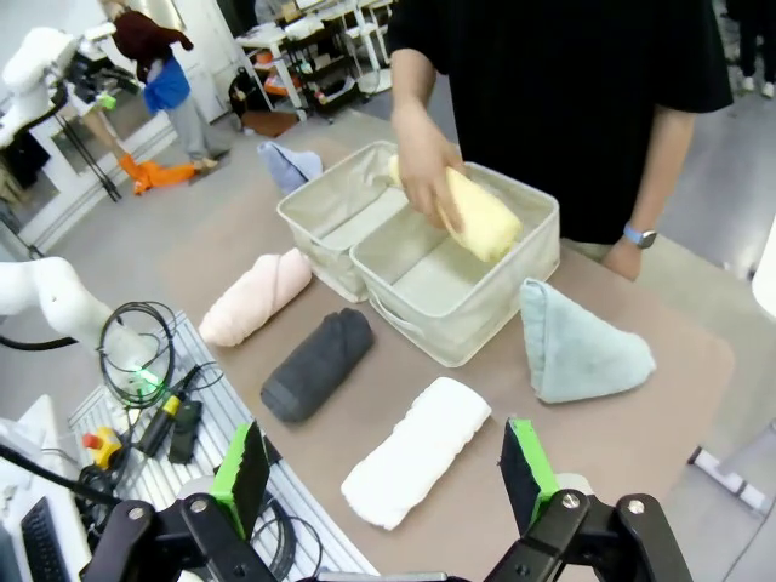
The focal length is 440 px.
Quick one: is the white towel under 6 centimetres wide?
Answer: no
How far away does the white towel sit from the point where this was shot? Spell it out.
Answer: fifty-three centimetres
